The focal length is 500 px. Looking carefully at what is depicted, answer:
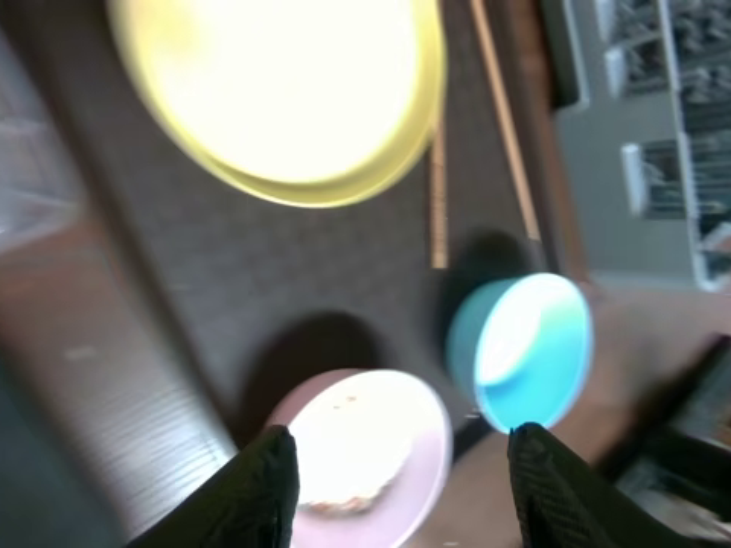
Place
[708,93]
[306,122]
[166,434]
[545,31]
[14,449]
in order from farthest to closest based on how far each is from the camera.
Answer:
[708,93], [545,31], [306,122], [166,434], [14,449]

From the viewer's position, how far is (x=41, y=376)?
24.6 centimetres

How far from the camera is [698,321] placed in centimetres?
56.1

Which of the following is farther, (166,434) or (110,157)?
(166,434)

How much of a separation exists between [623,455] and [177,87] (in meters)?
0.522

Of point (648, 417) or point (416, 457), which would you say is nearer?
point (416, 457)

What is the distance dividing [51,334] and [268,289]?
109 mm

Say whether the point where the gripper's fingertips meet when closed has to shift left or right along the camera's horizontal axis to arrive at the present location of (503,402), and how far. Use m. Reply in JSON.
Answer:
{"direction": "right", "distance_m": 0.102}

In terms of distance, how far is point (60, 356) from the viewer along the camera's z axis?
0.249m

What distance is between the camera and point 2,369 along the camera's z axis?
238 mm

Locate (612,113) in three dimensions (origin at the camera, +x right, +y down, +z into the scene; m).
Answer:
(0.185, -0.120, 0.357)

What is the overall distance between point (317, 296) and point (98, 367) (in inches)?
4.86

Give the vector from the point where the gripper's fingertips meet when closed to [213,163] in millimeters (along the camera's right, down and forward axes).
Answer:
(-84, -92, 169)

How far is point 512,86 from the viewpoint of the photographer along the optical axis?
375mm

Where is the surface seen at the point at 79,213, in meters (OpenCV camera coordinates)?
(-0.138, -0.029, 0.248)

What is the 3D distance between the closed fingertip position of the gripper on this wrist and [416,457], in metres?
0.249

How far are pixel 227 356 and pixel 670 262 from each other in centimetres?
33.4

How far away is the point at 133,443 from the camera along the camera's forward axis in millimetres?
268

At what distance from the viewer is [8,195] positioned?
231mm

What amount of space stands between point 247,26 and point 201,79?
4.1 centimetres

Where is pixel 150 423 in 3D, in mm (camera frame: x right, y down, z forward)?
(-115, 80, 271)

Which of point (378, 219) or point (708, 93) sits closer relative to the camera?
point (378, 219)

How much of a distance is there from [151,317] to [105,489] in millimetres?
92

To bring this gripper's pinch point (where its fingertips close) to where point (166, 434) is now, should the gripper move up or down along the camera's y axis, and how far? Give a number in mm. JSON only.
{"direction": "down", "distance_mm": 54}

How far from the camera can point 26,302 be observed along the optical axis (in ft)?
0.789

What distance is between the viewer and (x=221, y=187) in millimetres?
279

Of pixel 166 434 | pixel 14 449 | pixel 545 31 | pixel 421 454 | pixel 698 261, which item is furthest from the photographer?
pixel 545 31
